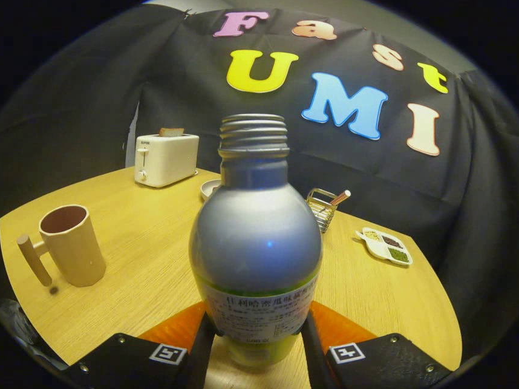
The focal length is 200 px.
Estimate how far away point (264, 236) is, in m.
0.072
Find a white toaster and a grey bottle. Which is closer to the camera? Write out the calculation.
White toaster: at (165, 153), depth ≈ 49.9 cm
Grey bottle: at (256, 241), depth ≈ 7.2 cm
Comparison: 7.2 < 49.9
Closer to the camera: grey bottle
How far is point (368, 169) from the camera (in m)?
0.641
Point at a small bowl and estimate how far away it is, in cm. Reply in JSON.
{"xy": [210, 184], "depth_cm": 58.2}
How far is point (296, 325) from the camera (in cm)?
10.0
